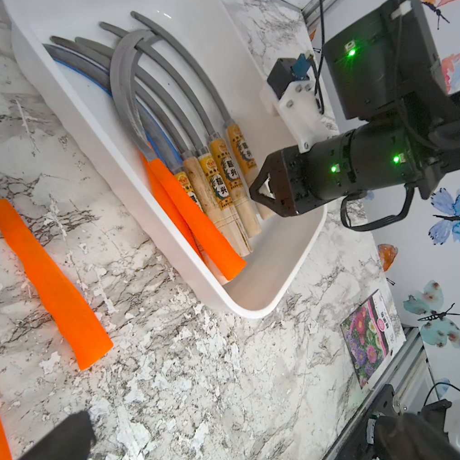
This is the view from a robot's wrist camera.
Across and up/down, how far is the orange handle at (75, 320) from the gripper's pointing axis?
Left: 133 mm; down: 74 mm.
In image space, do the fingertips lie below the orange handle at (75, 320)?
Yes.
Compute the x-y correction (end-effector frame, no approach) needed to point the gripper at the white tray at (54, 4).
Left: 174 mm; up: 154 mm.
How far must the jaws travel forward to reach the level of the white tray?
~300 mm.
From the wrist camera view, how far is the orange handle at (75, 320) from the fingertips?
~208 mm.
